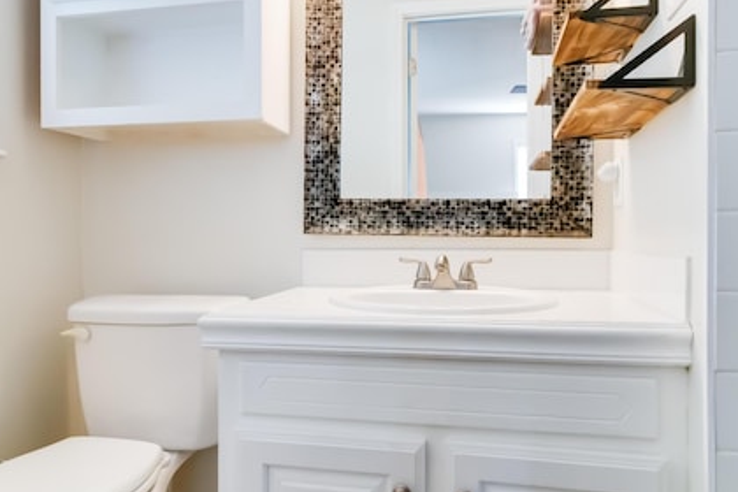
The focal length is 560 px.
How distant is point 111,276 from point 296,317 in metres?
0.94

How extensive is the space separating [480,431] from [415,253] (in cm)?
63

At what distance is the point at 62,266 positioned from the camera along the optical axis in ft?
5.28

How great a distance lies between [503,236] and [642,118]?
47cm

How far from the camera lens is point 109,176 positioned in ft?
5.49

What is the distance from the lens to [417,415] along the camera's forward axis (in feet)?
3.13

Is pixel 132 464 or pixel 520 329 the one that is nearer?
pixel 520 329

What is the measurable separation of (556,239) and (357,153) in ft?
1.86

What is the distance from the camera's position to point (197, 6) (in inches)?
54.6

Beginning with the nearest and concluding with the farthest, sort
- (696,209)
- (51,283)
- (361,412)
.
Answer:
(696,209), (361,412), (51,283)

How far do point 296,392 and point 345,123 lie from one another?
2.61 feet

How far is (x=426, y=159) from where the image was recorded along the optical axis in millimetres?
1475

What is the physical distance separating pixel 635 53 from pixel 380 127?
0.63 metres

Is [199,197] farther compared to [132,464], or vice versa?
[199,197]

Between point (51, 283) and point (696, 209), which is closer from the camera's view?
point (696, 209)

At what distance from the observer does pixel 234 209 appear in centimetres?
160

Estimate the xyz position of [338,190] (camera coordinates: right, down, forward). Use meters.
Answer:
(-0.08, -0.15, 1.53)

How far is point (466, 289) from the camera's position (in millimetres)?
1306

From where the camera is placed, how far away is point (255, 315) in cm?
101

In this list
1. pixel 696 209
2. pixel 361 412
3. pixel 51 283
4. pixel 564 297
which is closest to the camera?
pixel 696 209

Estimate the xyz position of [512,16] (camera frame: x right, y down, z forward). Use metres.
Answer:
(0.36, -0.58, 1.44)

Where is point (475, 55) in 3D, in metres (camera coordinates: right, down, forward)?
(0.27, -0.49, 1.45)

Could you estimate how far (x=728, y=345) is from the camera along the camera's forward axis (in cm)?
75
